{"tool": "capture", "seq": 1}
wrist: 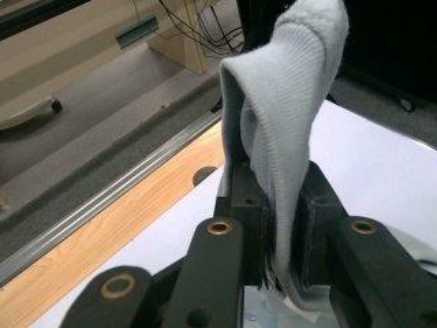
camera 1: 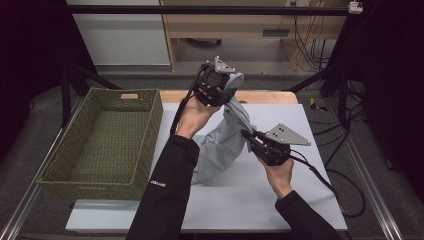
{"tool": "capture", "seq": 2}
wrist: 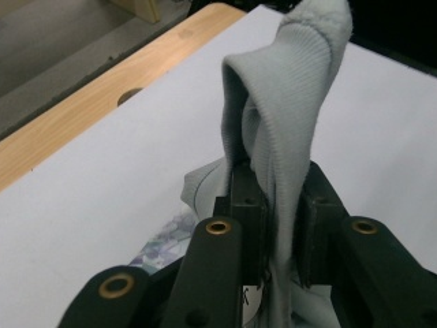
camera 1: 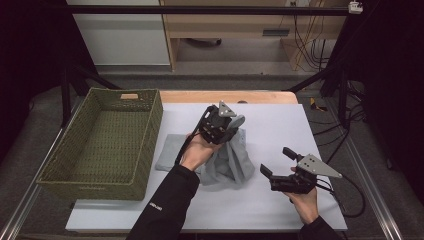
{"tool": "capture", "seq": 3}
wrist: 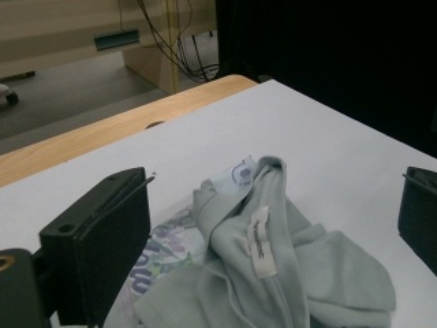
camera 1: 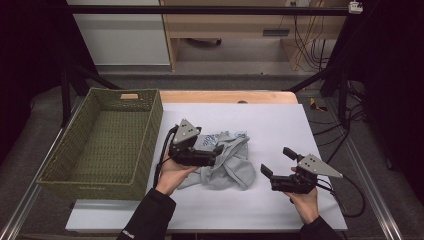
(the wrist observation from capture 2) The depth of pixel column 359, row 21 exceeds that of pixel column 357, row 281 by 105 cm.
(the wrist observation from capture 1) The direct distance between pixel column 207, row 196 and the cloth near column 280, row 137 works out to 37 cm.
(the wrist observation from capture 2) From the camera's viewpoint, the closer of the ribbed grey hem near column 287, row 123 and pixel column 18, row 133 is the ribbed grey hem near column 287, row 123.
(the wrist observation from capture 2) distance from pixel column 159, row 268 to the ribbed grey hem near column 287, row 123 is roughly 22 cm
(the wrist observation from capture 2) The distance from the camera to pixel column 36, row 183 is 33 cm.
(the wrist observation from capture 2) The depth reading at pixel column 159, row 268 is 26 cm.
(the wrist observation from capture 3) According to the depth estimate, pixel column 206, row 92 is 58 cm from the camera.
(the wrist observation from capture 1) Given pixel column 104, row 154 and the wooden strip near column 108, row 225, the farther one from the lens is pixel column 104, row 154.
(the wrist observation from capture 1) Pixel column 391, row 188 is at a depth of 38 cm.
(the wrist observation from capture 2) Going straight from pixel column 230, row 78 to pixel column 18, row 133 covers 41 cm.
